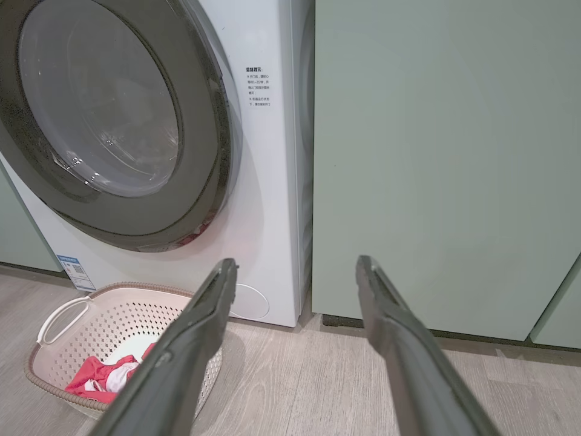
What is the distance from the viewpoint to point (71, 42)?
1.455 feet

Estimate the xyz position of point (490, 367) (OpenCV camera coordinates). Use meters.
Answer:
(0.410, 0.308, 0.591)

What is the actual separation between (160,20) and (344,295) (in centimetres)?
51.7

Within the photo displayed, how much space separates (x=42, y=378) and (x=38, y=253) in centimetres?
39.8

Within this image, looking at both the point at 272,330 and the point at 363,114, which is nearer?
the point at 363,114

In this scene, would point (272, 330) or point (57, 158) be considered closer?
point (57, 158)

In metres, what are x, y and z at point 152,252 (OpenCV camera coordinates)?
(-0.292, 0.075, 0.627)

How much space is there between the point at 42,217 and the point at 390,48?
76.5cm

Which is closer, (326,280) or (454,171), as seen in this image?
(454,171)

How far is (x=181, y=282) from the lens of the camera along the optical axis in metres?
0.658

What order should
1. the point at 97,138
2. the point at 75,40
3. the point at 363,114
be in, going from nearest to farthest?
the point at 363,114 → the point at 75,40 → the point at 97,138

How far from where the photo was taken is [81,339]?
567 mm

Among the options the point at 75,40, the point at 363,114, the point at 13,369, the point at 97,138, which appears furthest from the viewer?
the point at 13,369

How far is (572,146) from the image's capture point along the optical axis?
0.358 metres

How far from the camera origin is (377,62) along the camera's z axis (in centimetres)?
35.5

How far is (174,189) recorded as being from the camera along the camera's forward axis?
0.490 m

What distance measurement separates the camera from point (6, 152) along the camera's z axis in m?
0.525

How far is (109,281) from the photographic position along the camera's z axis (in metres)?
0.723

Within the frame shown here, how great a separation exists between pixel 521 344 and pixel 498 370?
0.232 feet

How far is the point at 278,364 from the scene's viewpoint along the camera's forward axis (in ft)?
2.014

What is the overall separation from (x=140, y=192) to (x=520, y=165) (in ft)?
1.987

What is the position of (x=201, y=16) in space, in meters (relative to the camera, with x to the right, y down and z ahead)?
(-0.111, -0.251, 0.365)

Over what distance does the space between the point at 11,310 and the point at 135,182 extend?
23.84 inches
